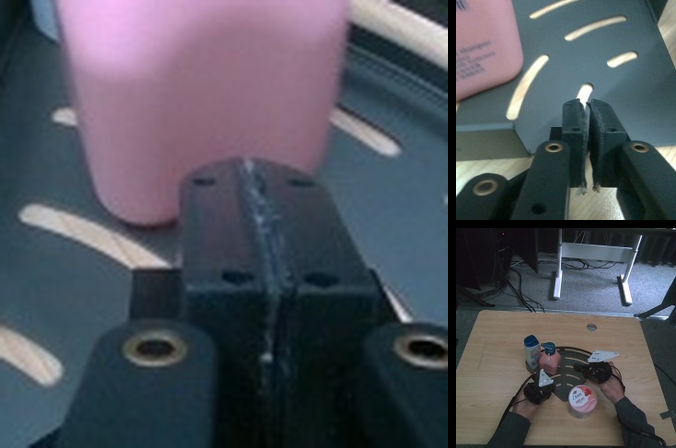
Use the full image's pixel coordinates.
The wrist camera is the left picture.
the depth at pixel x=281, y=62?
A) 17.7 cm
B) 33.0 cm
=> A) 17.7 cm
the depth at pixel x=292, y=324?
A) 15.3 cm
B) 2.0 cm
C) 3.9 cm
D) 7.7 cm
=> D) 7.7 cm
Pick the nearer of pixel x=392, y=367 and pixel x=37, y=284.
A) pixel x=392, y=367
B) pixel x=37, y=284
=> A) pixel x=392, y=367
